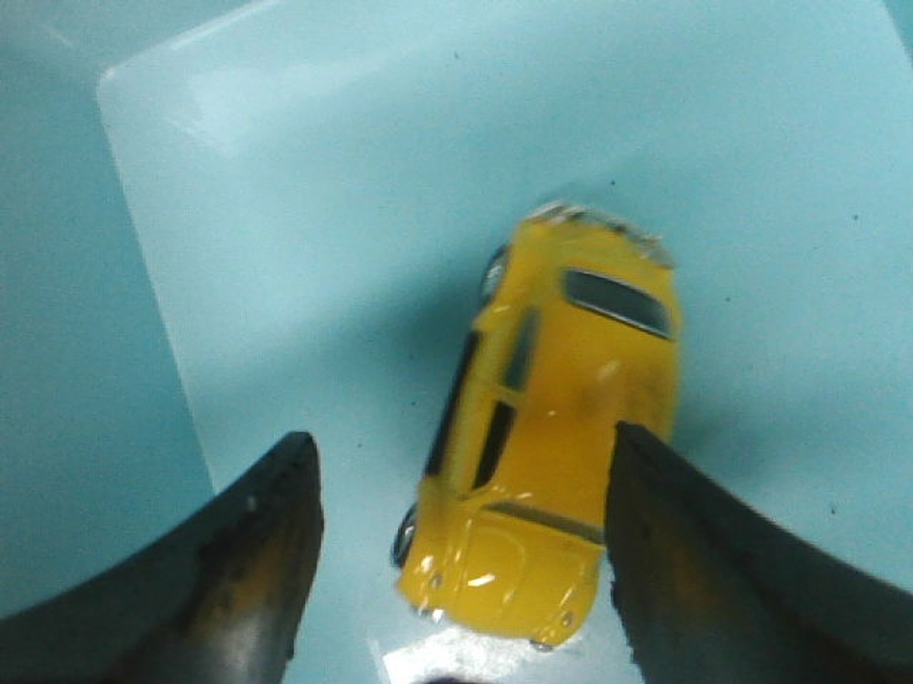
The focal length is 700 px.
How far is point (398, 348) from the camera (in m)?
0.20
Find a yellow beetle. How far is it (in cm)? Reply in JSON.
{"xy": [572, 348], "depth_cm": 15.0}
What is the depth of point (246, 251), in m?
0.20
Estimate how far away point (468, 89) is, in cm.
19.8
